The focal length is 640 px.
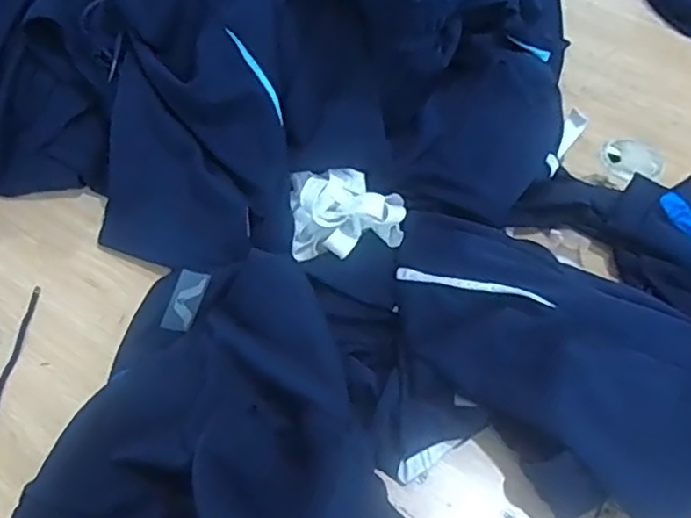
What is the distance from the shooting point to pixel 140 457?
0.47 m

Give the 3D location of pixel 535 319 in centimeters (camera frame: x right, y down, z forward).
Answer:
(14.7, 4.7, 51.8)

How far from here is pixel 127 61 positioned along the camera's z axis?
59.2 cm

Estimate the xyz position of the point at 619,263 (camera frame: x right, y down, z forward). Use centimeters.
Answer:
(25.8, 0.4, 63.5)

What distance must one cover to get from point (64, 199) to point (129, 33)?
0.581ft

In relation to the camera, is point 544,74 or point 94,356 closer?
point 94,356

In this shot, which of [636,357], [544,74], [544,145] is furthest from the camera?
[544,74]

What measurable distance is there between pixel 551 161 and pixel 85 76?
45.7 cm

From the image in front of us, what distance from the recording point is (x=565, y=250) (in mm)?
644

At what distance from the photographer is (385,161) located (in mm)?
626

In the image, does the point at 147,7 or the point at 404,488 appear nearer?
the point at 404,488

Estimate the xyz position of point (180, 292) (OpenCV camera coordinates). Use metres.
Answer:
(-0.141, 0.029, 0.539)

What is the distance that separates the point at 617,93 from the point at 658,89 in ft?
0.16

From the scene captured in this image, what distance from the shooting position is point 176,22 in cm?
58.7

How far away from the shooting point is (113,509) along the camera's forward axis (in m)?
0.45

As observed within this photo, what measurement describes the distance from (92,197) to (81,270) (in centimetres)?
8.8

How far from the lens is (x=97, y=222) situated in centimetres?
61.6

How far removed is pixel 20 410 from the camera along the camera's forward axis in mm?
511

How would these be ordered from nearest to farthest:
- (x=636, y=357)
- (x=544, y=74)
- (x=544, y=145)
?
(x=636, y=357) → (x=544, y=145) → (x=544, y=74)

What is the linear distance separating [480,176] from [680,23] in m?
0.42

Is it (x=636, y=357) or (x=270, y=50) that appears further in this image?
(x=270, y=50)

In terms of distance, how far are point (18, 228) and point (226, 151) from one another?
223 mm

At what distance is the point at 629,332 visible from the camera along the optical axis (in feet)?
1.64
